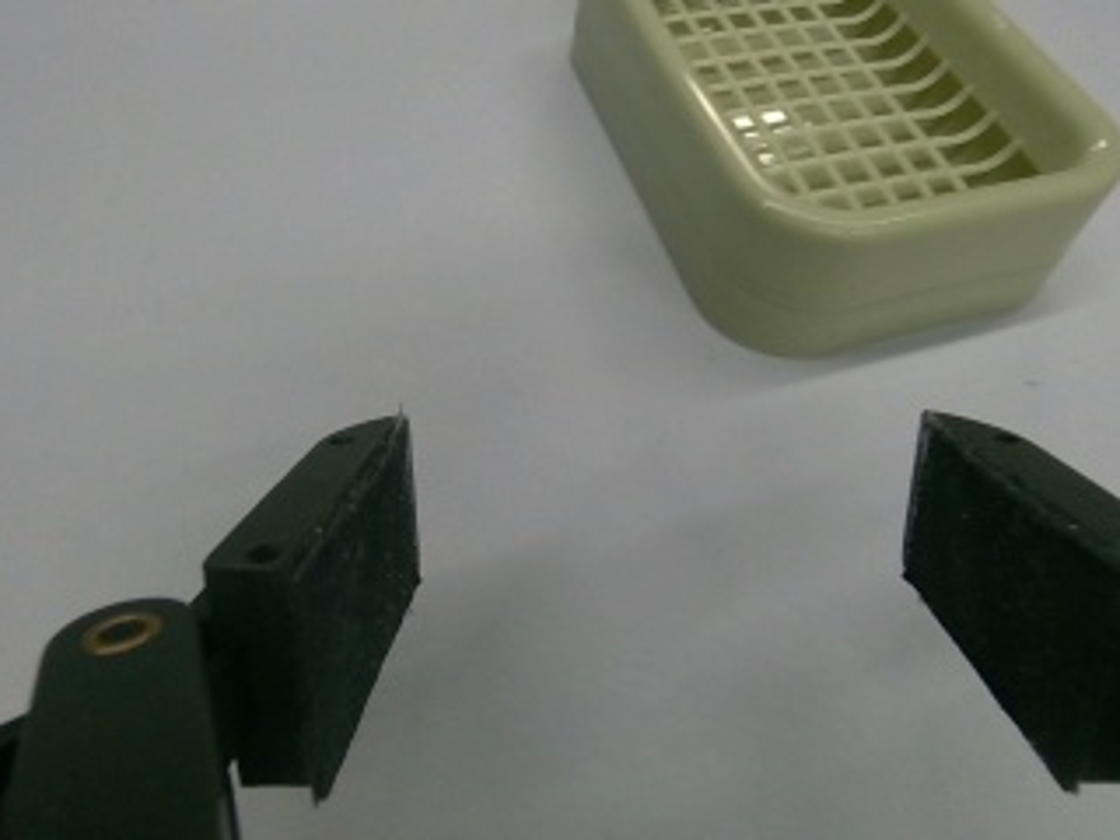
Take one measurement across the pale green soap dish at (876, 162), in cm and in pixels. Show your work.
Physical span ~ 9.8 cm
Opposite edges: (631, 178), (1118, 178)
Apparent span = 1118 - 631 = 487 px
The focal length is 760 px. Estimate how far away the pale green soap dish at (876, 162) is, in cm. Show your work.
Depth = focal length * physical span / apparent span = 760 * 9.8 / 487 = 15.3 cm
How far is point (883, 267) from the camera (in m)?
0.14
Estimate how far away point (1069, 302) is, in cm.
17.1
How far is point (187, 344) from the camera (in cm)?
15.1
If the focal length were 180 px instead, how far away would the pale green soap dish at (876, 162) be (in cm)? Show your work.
Depth = focal length * physical span / apparent span = 180 * 9.8 / 487 = 3.6 cm
